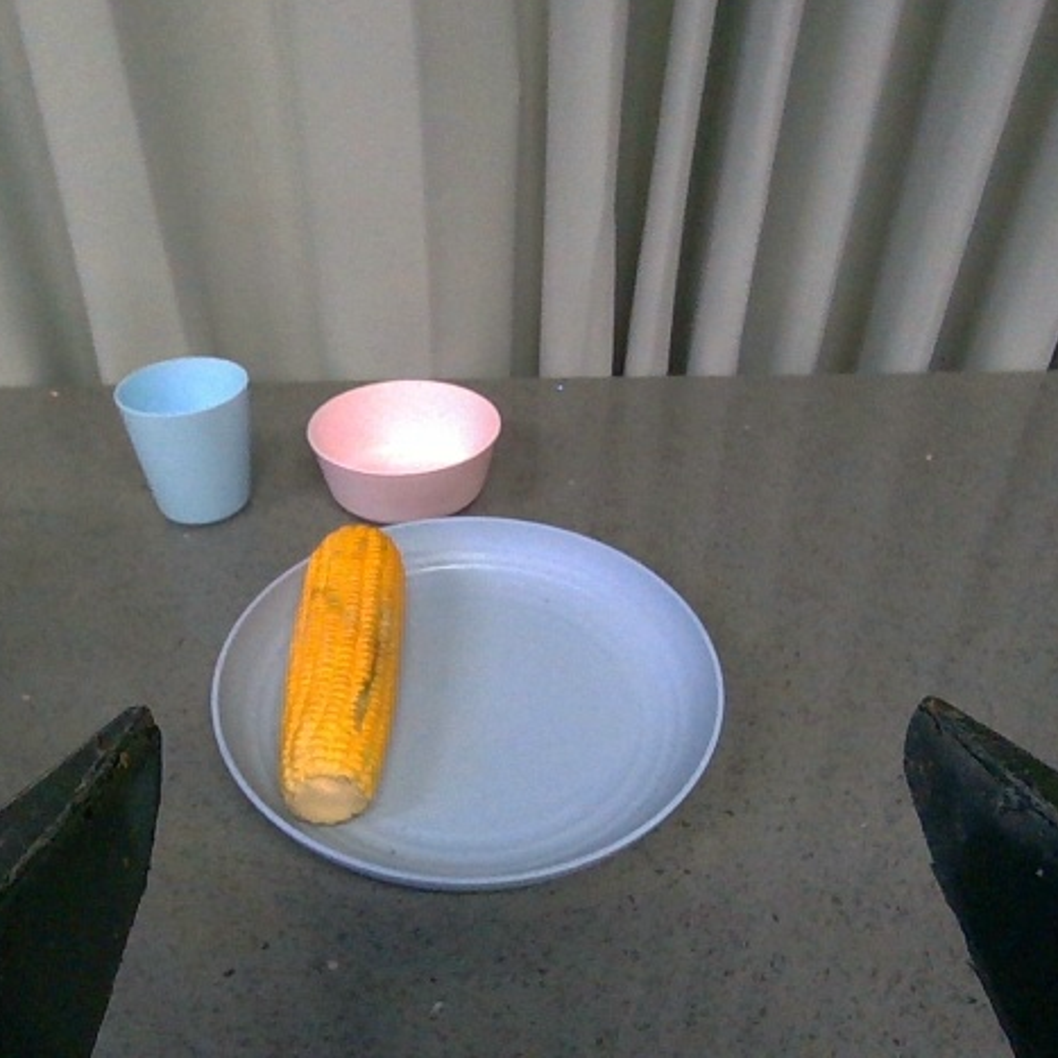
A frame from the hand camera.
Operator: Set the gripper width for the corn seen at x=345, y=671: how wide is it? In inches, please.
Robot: 1.8 inches.
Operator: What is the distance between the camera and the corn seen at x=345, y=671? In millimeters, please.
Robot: 372 millimeters.
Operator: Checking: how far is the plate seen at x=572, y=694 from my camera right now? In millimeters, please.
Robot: 417 millimeters.
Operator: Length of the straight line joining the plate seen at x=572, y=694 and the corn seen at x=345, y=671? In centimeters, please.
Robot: 11.0 centimeters.
